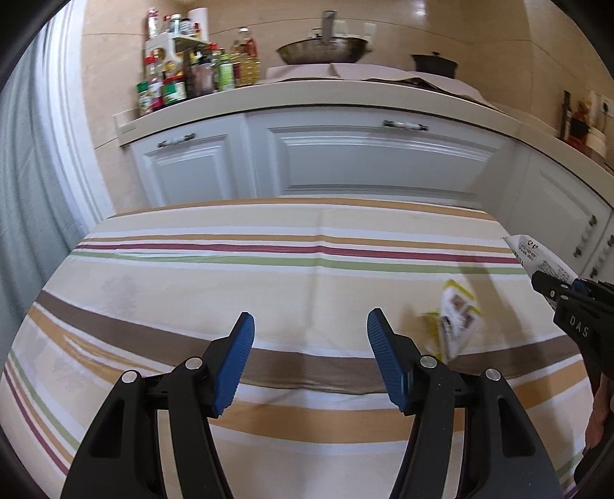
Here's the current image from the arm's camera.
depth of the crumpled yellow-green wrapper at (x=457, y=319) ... 139 mm
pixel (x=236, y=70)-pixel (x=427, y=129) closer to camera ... pixel (x=427, y=129)
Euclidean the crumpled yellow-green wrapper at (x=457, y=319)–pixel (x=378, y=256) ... 109 mm
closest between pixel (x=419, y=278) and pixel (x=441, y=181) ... pixel (x=419, y=278)
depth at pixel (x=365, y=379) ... 139 mm
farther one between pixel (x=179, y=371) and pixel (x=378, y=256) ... pixel (x=378, y=256)
